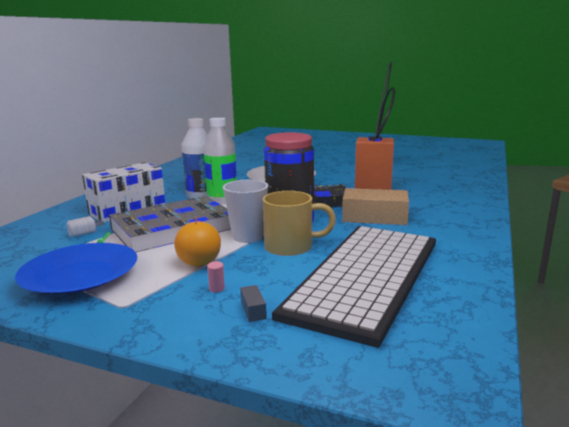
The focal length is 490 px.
Q: Need the farther of the bottle at (218, 160) and the plate at (76, 268) from the camera.
A: the bottle
Q: If I'm looking through this camera, how far away is the plug at (83, 226)?
A: 830 mm
Q: distance from camera to the box at (375, 206)?
A: 852 mm
Q: What is the distance between the camera and point (191, 176)?
A: 1002 mm
Q: In terms of depth, which comes first from the camera: point (555, 291) or point (494, 170)?
A: point (494, 170)
Q: Now find how far the box at (375, 206) is from the bottle at (218, 160).
A: 312 mm
